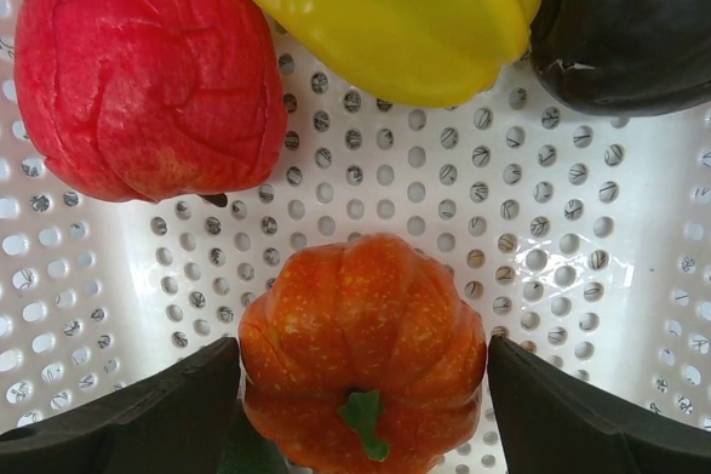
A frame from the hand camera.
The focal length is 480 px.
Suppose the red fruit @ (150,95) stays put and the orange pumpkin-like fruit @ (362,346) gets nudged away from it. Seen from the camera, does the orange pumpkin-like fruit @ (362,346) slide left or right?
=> Right
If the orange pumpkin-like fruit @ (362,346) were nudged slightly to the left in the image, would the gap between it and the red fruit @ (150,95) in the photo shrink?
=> Yes
